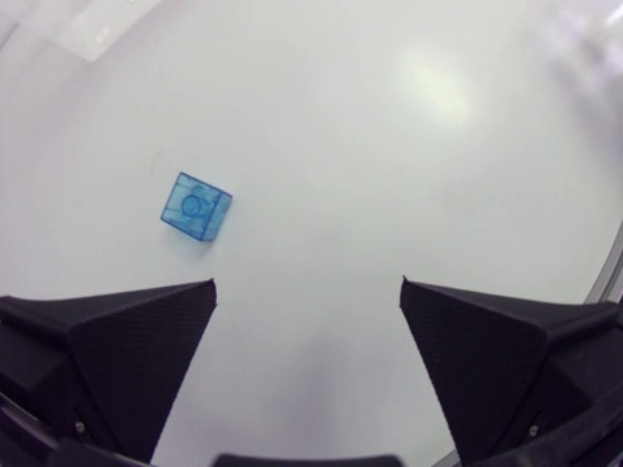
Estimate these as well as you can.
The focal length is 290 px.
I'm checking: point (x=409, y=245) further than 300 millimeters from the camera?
No
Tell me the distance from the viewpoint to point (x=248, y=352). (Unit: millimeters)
~175 millimeters
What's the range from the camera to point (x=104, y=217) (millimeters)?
~185 millimeters
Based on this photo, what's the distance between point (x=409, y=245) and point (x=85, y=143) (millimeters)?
~268 millimeters
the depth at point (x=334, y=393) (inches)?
~6.7 inches
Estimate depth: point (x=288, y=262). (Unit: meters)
~0.175 meters
